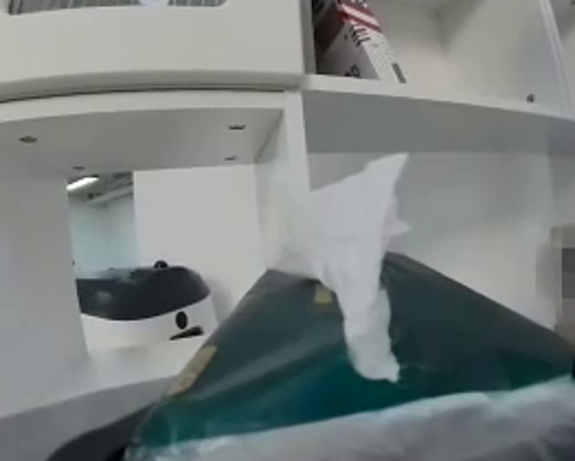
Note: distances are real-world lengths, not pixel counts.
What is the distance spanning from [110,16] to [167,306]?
0.93 metres

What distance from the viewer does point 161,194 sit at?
1525 mm

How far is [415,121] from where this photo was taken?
1.200 feet

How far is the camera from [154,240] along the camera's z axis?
1.57 metres

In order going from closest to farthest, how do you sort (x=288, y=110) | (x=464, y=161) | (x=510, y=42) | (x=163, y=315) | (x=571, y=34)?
(x=288, y=110) < (x=510, y=42) < (x=571, y=34) < (x=464, y=161) < (x=163, y=315)

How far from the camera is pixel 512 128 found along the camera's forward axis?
39.2cm

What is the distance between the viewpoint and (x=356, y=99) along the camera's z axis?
289 millimetres

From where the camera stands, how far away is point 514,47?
0.41m

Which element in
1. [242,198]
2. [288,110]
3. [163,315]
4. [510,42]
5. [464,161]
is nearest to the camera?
[288,110]

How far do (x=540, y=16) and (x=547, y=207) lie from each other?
473 mm

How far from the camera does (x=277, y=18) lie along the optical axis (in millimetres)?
240

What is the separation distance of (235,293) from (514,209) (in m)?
1.04

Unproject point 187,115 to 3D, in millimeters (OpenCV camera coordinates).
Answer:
(-81, -90, 259)

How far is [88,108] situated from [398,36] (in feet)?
1.81

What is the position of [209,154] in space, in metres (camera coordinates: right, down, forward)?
(-0.093, -0.088, 0.392)

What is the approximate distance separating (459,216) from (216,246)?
0.94 meters

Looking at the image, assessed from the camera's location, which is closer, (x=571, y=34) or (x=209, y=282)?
(x=571, y=34)

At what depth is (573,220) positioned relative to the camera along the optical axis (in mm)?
578

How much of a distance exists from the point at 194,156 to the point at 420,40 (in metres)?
0.49

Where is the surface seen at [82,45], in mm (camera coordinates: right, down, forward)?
(-153, -128, 212)

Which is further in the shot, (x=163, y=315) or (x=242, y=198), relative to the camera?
(x=242, y=198)

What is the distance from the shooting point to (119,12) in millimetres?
217

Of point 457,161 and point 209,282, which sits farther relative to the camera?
point 209,282
